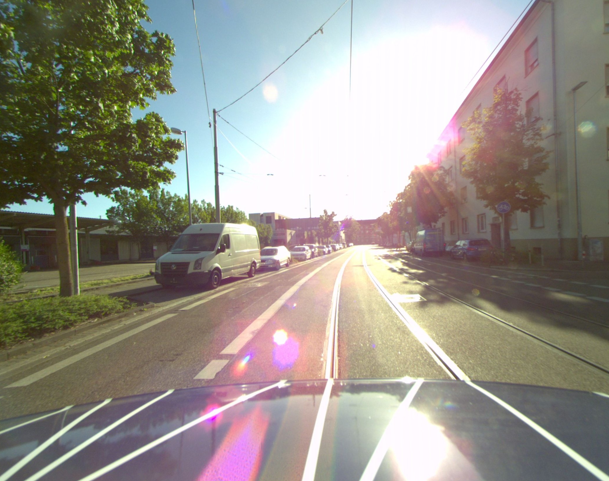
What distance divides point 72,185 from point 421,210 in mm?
25946

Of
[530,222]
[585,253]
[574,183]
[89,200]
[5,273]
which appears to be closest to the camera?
[89,200]

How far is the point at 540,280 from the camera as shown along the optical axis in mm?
8629

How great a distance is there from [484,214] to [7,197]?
26829mm

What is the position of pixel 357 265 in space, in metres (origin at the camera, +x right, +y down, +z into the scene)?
(3.83, 1.81, 18.52)

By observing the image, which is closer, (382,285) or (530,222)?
(382,285)

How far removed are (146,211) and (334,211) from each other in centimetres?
2981

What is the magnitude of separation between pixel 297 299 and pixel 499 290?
6.22 meters

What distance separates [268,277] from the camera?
14.0 metres

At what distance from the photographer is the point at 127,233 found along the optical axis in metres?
35.4

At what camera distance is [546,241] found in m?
13.9

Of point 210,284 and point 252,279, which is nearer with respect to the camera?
point 210,284

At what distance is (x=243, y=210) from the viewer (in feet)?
214

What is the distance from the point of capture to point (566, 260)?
12.5 m

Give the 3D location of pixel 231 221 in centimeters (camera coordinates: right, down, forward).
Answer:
(-1399, -374, 5428)

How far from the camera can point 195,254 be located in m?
10.2

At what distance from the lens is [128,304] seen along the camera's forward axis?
817cm

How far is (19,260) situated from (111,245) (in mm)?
28467

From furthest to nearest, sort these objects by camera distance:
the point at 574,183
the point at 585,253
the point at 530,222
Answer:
the point at 530,222 → the point at 574,183 → the point at 585,253

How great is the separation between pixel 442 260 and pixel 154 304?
19093 mm

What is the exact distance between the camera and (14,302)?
859 centimetres

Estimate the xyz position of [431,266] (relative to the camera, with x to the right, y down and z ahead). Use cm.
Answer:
(788, 162, 1562)
